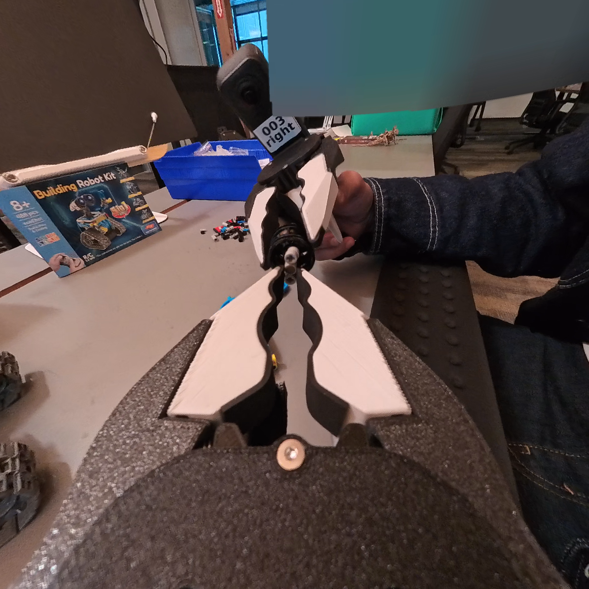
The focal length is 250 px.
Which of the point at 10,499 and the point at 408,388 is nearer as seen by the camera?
the point at 408,388

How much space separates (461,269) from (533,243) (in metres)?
0.093

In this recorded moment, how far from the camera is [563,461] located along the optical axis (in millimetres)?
225

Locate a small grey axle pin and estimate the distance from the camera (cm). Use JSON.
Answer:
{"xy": [290, 261], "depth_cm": 14.7}

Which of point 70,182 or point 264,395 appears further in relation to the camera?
point 70,182

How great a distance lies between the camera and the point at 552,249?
0.985ft

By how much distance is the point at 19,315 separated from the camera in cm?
31.8

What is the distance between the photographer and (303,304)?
122 mm

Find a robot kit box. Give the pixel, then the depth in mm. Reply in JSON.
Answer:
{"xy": [81, 216], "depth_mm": 392}

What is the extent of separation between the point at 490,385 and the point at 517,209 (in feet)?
0.762

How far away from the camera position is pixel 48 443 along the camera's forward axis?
0.634 feet

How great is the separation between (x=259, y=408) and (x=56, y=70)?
1.927 feet

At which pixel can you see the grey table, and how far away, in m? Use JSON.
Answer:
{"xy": [133, 306], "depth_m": 0.318}

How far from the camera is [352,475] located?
0.049 metres

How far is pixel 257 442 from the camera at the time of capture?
0.599 feet

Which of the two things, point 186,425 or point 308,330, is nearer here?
point 186,425

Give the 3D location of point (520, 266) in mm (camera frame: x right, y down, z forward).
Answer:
(290, -36, 318)

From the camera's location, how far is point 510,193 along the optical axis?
0.295 metres

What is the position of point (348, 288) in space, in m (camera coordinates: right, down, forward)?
(0.069, -0.008, 0.317)

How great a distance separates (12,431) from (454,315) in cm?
40.0
